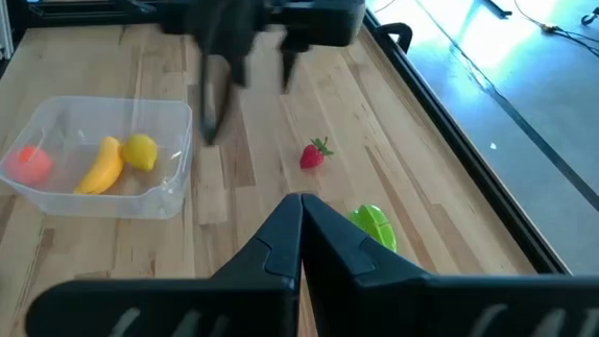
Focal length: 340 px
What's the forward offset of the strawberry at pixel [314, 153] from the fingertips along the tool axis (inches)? Roughly 14.0 inches.
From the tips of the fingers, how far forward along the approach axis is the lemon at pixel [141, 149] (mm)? Roughly 326 millimetres.
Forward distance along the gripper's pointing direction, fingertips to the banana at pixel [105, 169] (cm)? Roughly 30.3 centimetres.
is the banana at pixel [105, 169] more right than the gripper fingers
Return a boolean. False
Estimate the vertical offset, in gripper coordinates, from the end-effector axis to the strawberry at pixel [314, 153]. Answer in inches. 4.7 inches down.
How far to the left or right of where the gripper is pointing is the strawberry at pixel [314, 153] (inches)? 2.1 inches to the right.
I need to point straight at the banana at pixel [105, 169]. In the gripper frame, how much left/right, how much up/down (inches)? 8.7 inches to the left and 4.7 inches down.
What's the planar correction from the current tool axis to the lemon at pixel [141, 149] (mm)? 181 millimetres to the left and 101 millimetres down.
